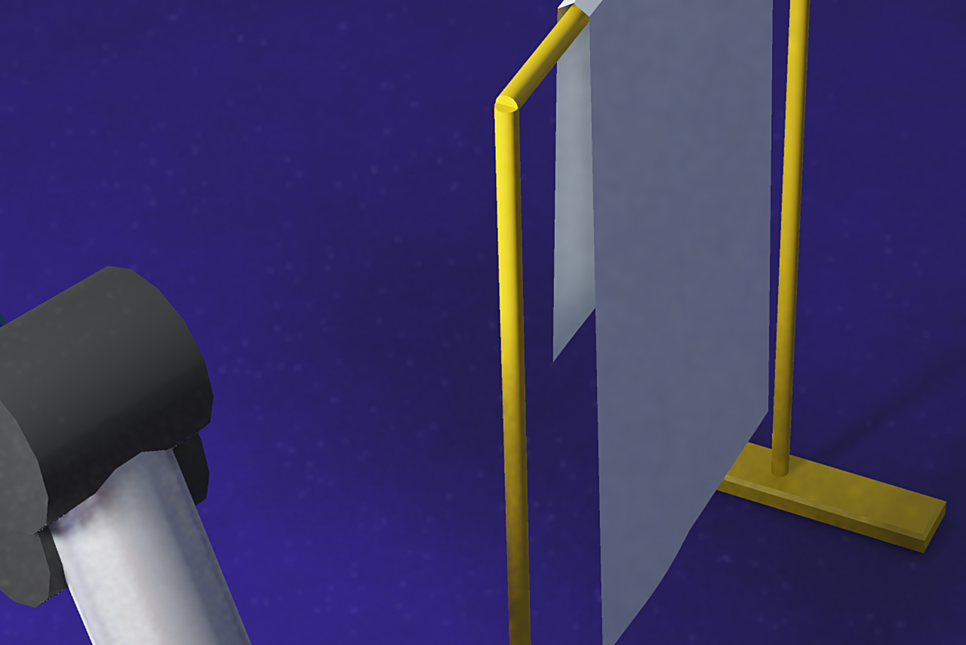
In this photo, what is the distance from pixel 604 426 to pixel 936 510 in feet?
1.058

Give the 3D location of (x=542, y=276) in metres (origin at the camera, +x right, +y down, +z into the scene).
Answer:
(0.031, -0.024, 1.774)

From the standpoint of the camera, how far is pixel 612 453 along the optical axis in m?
1.358

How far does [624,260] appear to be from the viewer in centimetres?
131.1

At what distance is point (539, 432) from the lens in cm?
168.0

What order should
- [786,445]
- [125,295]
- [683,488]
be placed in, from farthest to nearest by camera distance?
1. [786,445]
2. [683,488]
3. [125,295]

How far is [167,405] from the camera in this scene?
3.721 ft

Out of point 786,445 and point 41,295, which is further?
point 41,295

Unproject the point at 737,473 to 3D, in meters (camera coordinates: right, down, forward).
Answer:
(0.124, 0.073, 1.635)

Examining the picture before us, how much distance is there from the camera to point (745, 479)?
1.631 metres

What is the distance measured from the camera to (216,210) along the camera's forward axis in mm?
1824

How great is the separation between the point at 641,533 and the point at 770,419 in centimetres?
28.2

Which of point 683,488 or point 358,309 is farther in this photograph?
point 358,309

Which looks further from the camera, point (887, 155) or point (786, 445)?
point (887, 155)

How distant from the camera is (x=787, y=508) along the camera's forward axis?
64.06 inches

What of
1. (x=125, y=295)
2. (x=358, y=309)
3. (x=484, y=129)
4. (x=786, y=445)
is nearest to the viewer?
(x=125, y=295)

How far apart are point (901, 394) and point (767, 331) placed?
21.0cm

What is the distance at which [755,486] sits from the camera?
1629mm

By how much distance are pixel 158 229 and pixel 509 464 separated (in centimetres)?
57.3

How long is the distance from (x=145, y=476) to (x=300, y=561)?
480 mm

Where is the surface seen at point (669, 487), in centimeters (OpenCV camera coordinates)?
(7.9, 7.0, 143.2)

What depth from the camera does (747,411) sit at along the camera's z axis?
1.508m

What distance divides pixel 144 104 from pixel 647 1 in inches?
27.10
